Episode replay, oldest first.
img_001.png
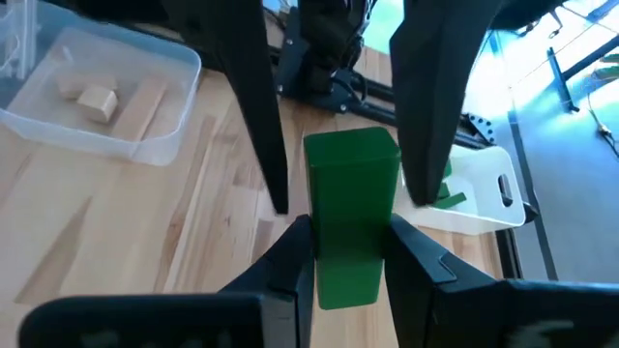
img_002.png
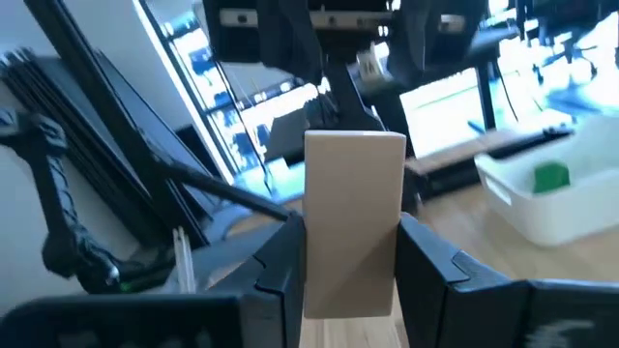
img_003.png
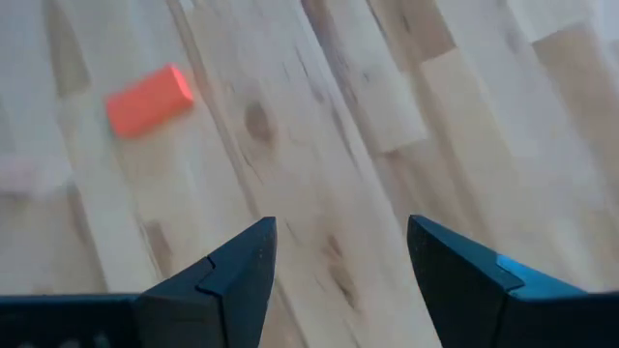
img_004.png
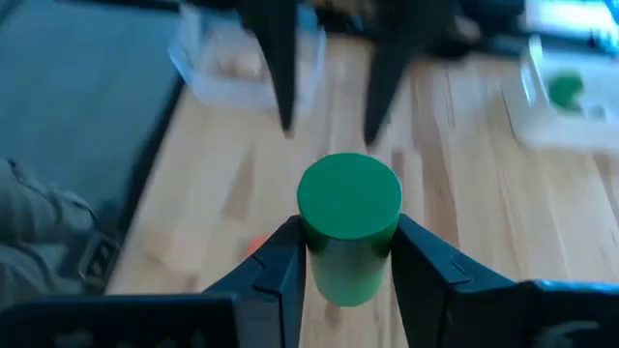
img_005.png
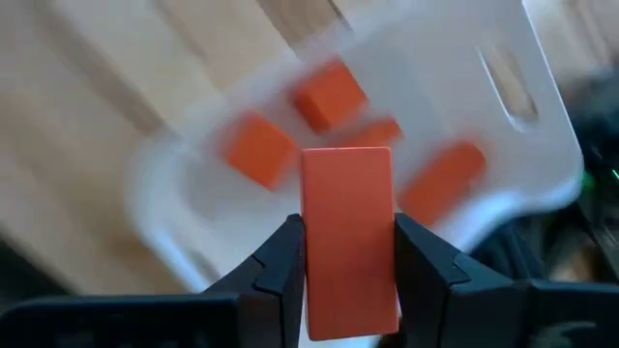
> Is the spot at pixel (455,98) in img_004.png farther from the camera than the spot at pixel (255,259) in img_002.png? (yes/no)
Yes.
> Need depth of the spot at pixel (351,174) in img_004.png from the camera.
9.2 cm.
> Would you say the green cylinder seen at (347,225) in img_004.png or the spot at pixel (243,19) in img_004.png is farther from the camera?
The spot at pixel (243,19) in img_004.png.
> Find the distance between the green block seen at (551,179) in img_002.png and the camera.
44.7 cm.
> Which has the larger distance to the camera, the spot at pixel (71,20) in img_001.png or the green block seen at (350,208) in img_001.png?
The spot at pixel (71,20) in img_001.png.
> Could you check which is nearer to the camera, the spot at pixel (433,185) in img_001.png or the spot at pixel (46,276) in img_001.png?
The spot at pixel (433,185) in img_001.png.
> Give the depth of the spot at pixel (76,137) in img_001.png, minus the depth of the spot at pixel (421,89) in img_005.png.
10.5 cm.
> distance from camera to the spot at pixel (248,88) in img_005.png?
19.6 cm.
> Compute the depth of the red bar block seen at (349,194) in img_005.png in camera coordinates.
9.6 cm.
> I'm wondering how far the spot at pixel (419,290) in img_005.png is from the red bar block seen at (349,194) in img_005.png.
3.4 cm.
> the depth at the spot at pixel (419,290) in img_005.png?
7.5 cm.
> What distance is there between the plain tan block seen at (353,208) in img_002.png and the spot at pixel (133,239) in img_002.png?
332.8 cm.
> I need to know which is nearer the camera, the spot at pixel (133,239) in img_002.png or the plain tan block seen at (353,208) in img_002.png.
The plain tan block seen at (353,208) in img_002.png.
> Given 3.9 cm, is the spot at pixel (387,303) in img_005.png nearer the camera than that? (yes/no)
No.
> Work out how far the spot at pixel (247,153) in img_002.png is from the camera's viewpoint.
349.3 cm.
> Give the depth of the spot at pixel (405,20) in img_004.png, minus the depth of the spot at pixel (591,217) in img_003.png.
-4.7 cm.
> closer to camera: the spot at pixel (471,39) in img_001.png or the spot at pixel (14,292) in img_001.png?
The spot at pixel (471,39) in img_001.png.
